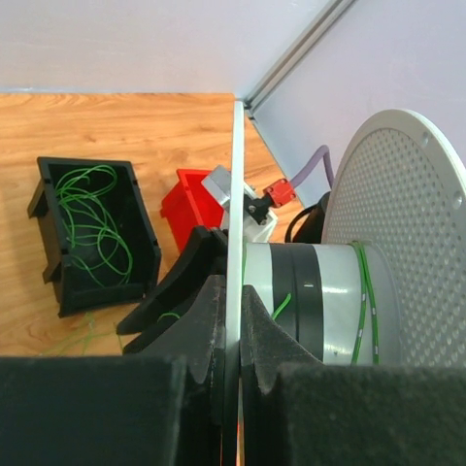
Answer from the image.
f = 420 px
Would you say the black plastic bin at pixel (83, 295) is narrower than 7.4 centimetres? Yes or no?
No.
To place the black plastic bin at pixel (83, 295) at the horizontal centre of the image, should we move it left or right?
Right.
